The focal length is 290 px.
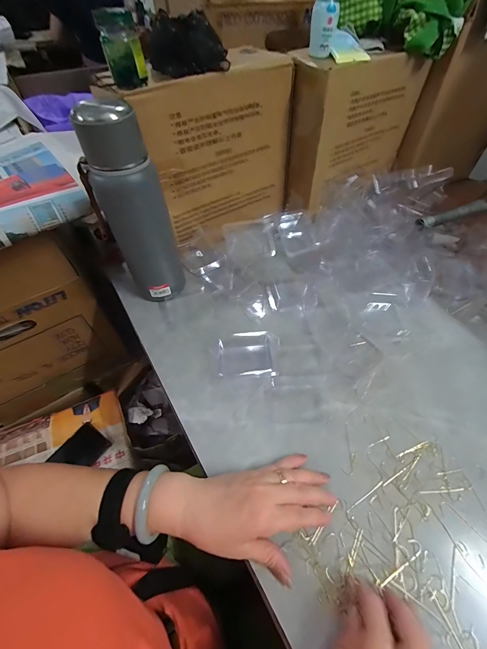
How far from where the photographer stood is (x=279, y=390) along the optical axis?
1.320 feet

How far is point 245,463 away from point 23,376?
567mm

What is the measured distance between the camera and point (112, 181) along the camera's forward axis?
1.100ft

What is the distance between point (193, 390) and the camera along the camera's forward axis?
413 millimetres

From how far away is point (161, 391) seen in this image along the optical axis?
0.757 metres

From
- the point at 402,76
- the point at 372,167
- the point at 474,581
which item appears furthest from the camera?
the point at 372,167

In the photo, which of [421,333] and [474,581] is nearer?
[474,581]

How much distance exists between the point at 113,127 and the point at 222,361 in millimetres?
306

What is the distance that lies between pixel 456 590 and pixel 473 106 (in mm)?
831

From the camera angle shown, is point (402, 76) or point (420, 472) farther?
point (402, 76)

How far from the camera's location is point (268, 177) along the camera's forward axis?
0.558 metres

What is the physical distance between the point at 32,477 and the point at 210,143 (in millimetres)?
487

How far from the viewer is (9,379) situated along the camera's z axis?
646 millimetres

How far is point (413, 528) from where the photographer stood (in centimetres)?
30.7

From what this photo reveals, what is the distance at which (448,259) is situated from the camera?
525mm

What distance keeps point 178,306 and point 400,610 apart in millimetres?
449

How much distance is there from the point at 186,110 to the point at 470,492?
60.3 centimetres

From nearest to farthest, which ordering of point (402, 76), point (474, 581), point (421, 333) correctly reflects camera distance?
point (474, 581), point (421, 333), point (402, 76)

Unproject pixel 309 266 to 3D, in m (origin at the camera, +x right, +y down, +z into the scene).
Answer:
(0.127, -0.110, 0.540)

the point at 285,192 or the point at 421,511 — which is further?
the point at 285,192

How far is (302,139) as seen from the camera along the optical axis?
1.682ft

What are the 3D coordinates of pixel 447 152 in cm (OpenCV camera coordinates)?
(48.6, -40.5, 64.3)

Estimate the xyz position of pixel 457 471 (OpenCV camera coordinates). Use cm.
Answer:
(25.5, 17.5, 33.6)
